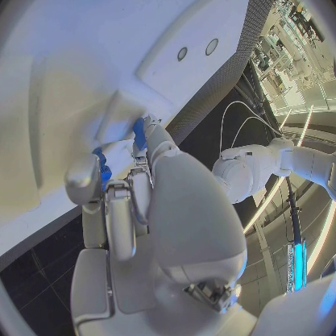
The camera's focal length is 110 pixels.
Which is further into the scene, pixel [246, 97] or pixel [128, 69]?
Pixel [246, 97].
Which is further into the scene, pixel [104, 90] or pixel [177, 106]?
Pixel [177, 106].
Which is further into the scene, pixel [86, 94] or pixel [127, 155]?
Pixel [127, 155].
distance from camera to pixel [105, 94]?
70 mm.
